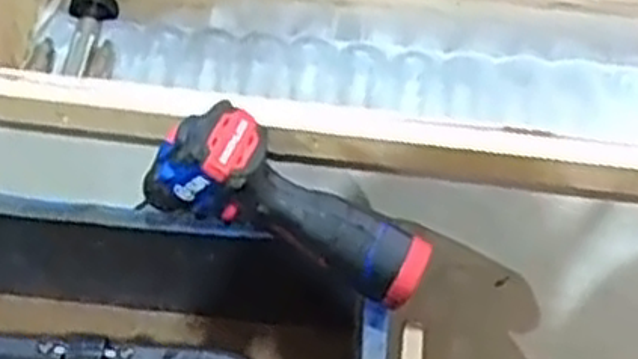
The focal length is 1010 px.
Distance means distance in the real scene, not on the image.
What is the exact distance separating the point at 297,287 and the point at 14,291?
259 millimetres

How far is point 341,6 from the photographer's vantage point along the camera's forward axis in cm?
139.7

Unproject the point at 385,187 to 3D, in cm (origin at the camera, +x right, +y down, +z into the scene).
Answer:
(5.3, 0.7, 80.3)

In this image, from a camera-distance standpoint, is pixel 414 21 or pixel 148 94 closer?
pixel 148 94

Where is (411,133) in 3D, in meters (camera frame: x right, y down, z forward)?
(0.067, -0.033, 0.734)

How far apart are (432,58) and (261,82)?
24.3 cm

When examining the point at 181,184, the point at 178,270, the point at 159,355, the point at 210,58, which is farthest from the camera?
the point at 210,58

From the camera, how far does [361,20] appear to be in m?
1.396

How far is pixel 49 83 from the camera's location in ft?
2.443

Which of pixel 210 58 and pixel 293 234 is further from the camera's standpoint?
pixel 210 58

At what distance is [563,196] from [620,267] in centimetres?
12.2

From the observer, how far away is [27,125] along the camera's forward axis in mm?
775

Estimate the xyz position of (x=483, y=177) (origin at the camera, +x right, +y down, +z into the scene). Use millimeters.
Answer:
(125, -2, 770)

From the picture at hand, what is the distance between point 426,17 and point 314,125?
0.713 meters

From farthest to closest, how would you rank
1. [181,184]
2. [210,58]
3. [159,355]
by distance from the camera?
1. [210,58]
2. [181,184]
3. [159,355]

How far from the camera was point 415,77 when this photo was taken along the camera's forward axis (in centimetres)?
134.3

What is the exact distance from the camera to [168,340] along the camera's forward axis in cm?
88.4

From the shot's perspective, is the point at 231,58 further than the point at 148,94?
Yes

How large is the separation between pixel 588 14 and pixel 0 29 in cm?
78.6

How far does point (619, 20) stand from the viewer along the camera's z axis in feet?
4.614

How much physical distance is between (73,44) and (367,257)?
0.797 metres

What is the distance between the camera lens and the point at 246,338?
888 millimetres

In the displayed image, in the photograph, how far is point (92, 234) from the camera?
30.90 inches
